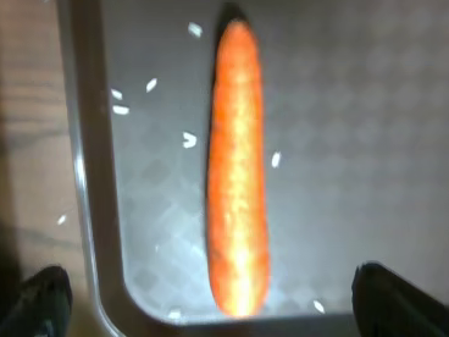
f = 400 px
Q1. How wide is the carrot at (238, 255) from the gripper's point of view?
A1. 25 millimeters.

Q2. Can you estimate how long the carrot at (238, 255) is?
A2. 138 millimeters.

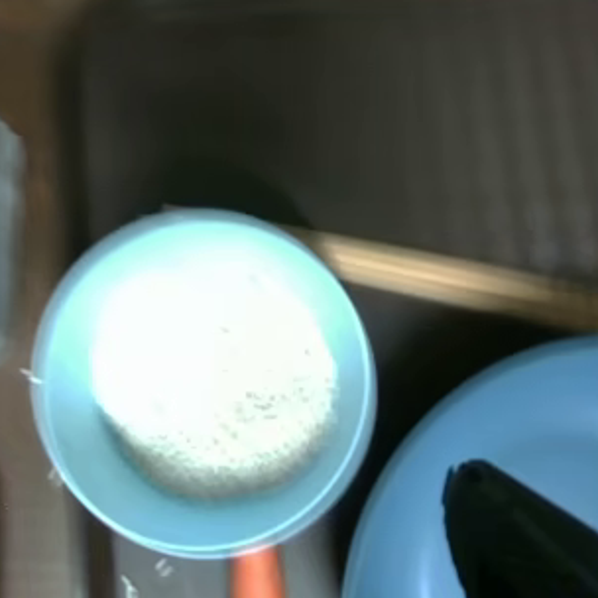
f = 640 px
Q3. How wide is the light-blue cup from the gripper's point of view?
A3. 121 millimeters.

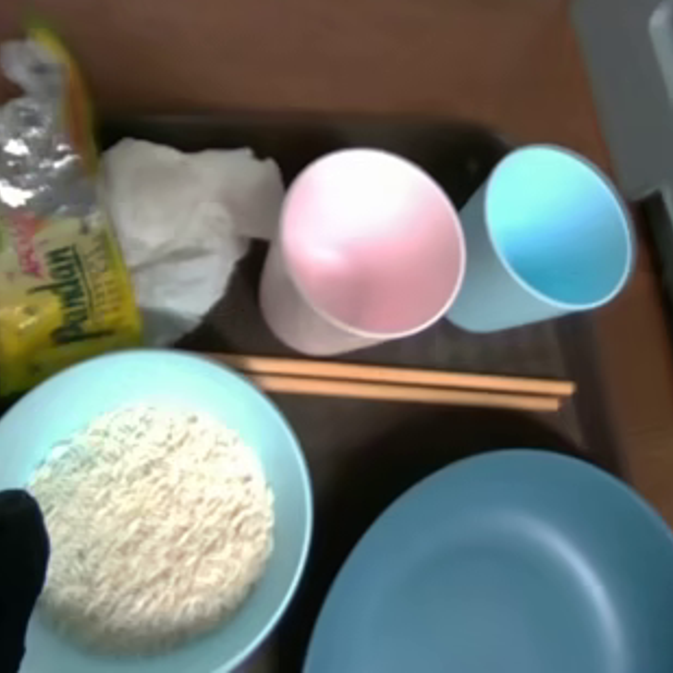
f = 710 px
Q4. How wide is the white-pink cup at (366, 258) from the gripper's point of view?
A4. 77 millimeters.

